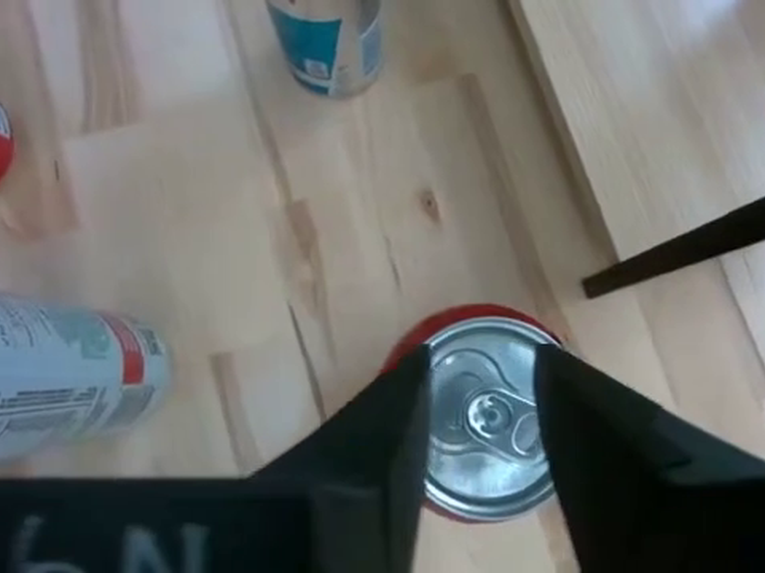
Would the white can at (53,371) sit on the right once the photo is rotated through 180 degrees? yes
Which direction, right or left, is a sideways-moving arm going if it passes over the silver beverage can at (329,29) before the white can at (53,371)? left
